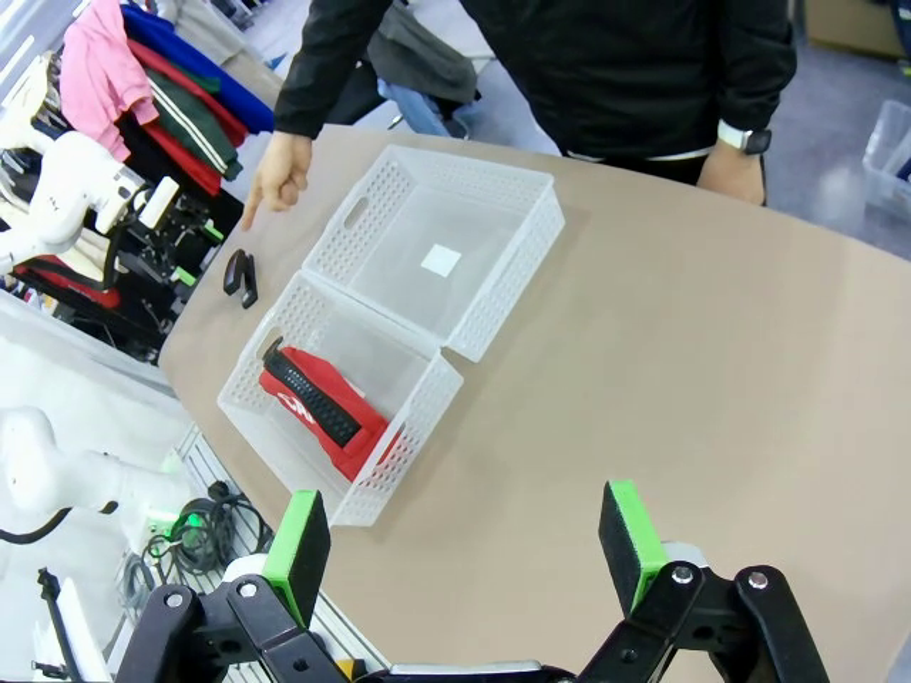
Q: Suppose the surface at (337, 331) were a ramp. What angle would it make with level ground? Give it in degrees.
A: 1 degree.
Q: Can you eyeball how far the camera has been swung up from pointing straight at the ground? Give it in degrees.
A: 39 degrees.
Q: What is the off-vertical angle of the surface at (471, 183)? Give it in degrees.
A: 12 degrees.
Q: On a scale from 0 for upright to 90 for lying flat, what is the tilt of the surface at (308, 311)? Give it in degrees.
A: 8 degrees.
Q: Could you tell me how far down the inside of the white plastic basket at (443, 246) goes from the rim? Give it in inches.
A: 3 inches.
